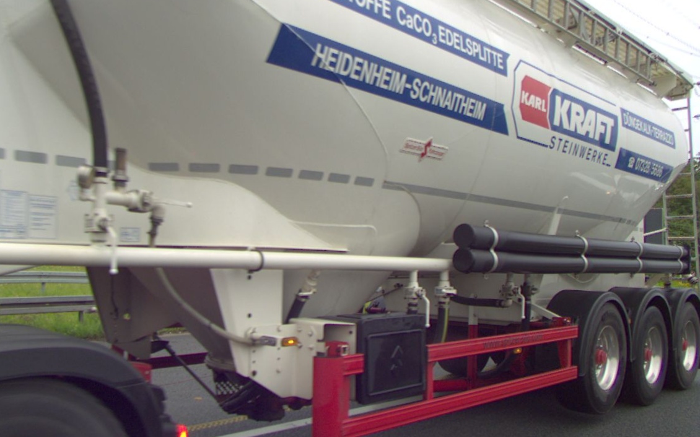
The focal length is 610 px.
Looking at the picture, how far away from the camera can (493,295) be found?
5610mm

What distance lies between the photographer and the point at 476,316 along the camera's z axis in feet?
20.9

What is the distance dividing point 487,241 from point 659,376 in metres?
3.86

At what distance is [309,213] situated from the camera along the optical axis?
367cm

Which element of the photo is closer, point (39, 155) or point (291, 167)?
point (39, 155)

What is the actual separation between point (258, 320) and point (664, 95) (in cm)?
653

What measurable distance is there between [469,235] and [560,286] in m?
2.52

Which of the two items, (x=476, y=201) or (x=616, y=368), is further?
(x=616, y=368)

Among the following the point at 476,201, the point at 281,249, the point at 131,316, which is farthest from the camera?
the point at 476,201

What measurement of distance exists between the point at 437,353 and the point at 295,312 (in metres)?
4.41

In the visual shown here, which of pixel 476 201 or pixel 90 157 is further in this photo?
pixel 476 201

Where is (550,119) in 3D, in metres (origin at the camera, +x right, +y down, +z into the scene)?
(1.53, -0.73, 5.14)

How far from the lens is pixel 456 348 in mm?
8207

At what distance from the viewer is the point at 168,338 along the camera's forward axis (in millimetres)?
4768

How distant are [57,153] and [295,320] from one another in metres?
1.88

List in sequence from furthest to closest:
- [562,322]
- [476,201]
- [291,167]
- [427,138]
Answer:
[562,322], [476,201], [427,138], [291,167]

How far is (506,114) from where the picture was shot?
465 cm

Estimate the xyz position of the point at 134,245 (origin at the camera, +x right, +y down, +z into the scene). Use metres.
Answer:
(-1.02, 0.12, 2.82)

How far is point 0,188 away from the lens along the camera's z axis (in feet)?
8.98

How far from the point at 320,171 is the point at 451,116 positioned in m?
1.09

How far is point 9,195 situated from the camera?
8.88 ft

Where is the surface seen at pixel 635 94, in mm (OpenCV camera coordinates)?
(2806, -1176, 6761)

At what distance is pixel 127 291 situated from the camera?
4.54 m
